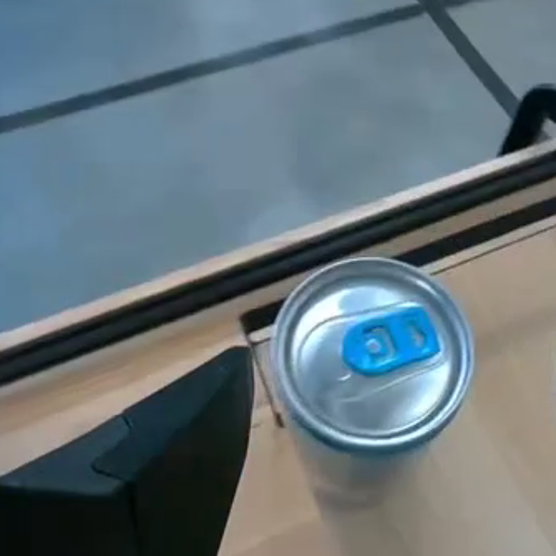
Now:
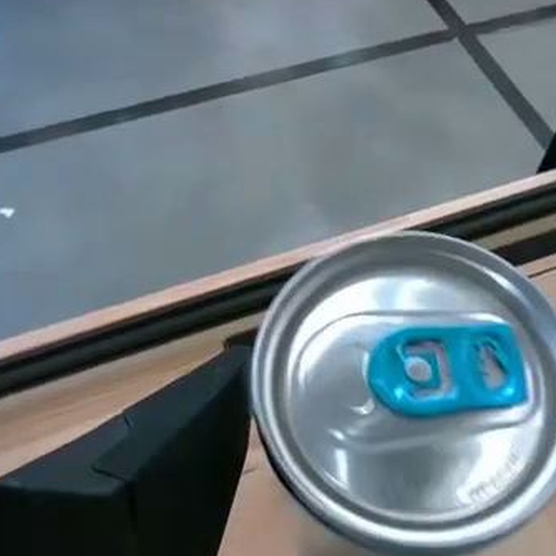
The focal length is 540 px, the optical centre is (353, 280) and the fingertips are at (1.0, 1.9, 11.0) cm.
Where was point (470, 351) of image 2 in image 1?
[404, 328]
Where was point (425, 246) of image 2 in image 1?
[373, 266]
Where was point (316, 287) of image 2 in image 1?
[305, 299]
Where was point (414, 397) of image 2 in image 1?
[374, 363]
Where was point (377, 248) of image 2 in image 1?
[342, 269]
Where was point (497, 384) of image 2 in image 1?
[421, 344]
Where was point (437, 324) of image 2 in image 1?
[382, 315]
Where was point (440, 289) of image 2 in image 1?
[385, 292]
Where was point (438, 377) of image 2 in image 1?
[386, 348]
